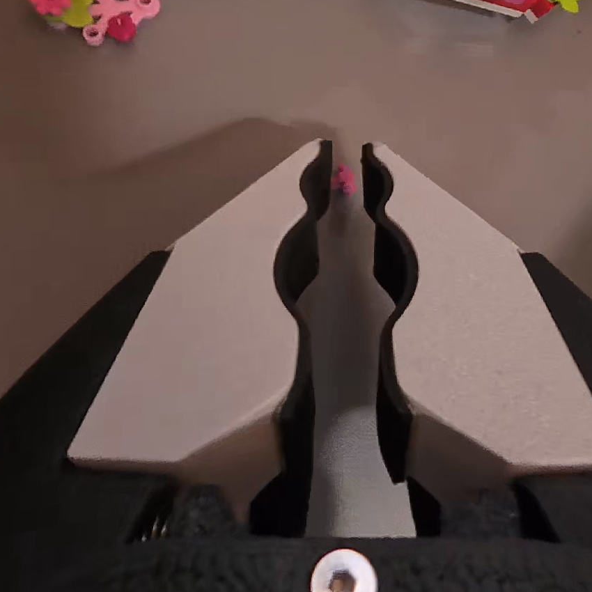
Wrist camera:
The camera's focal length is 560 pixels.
Q1. am i right that the spot at (x=270, y=421) is further from camera than the spot at (x=466, y=113)
A1. No.

Q2. am i right that the spot at (x=56, y=467) is further from camera than the spot at (x=372, y=82)
A2. No.

Q3. am i right that the spot at (x=159, y=393) is further from camera than the spot at (x=75, y=210)
A3. No.

Q4. distance camera the spot at (x=457, y=115)
A4. 17.4 cm.

Q5. Now find how far the spot at (x=457, y=115) is from the spot at (x=466, y=113).
A5. 0.4 cm.

Q6. How far are the spot at (x=75, y=210) and the spot at (x=270, y=421) from each other?
A6. 10.4 cm.

Q7. How far apart, point to point, are the spot at (x=159, y=393) and the spot at (x=56, y=467)?
A7. 1.3 cm.

